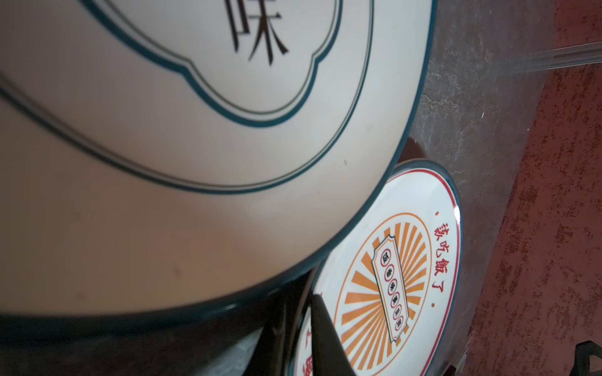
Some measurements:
[INFO] camera range to the spot at (388, 57): 0.10 meters
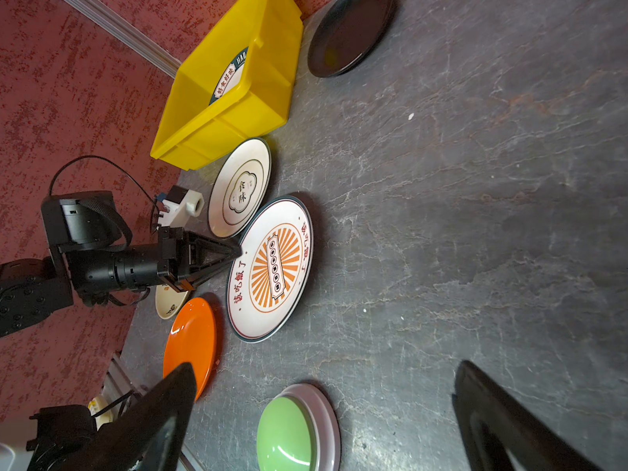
[INFO] camera range to the spot at (244, 331): 0.35 meters
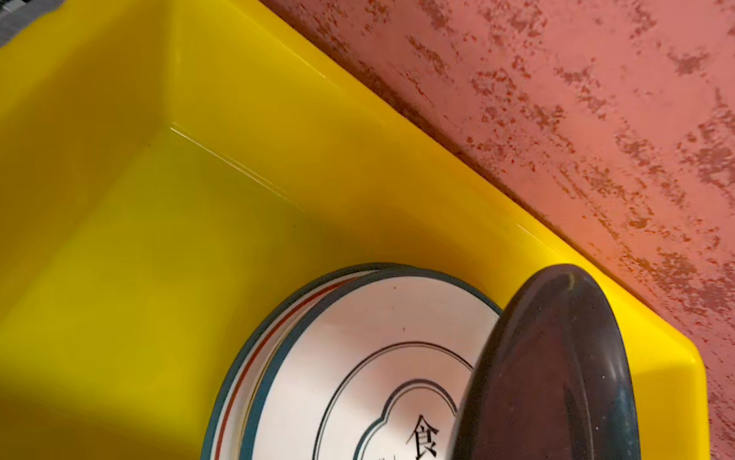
[INFO] camera range to the spot at (593, 80): 0.21 meters
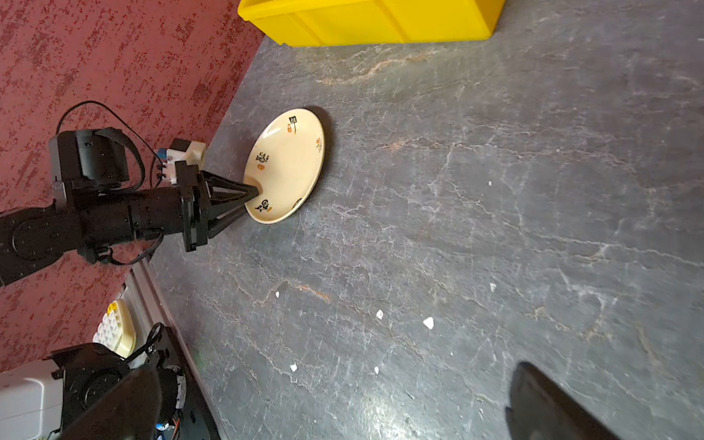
[INFO] camera range to the spot at (58, 395): 0.35 meters
